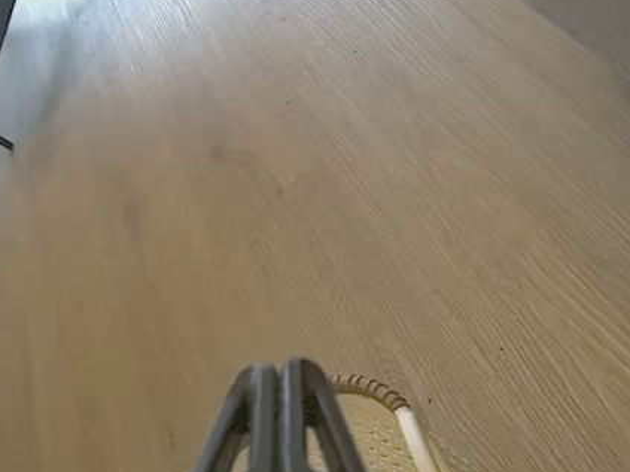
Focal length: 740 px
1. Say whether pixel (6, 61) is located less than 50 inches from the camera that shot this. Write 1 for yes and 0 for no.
0
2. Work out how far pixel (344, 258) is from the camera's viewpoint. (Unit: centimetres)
Around 71.1 centimetres
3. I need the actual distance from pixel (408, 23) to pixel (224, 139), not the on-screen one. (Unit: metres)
Around 0.281 metres
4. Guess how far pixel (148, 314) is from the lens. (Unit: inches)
Around 35.3 inches
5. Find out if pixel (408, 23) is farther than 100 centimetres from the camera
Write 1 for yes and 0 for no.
0
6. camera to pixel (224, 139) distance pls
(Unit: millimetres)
Around 943 millimetres
